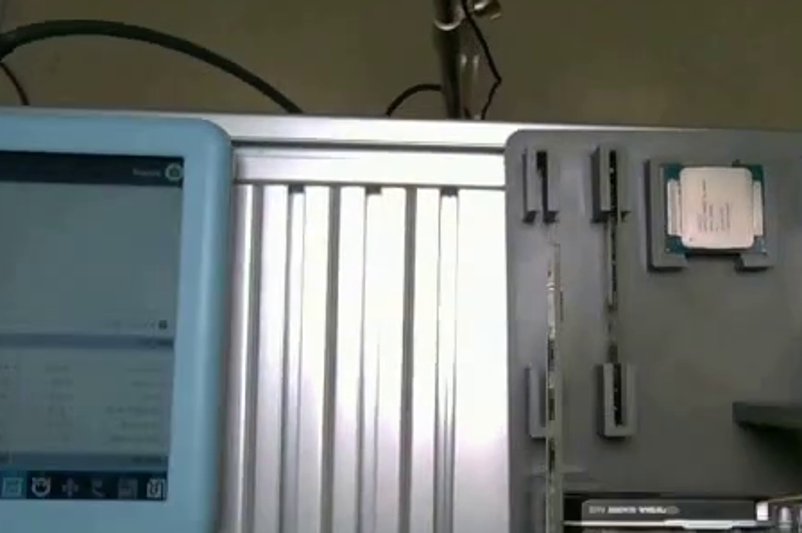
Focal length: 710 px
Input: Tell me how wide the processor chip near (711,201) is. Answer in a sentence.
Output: I'd put it at 4.9 centimeters.
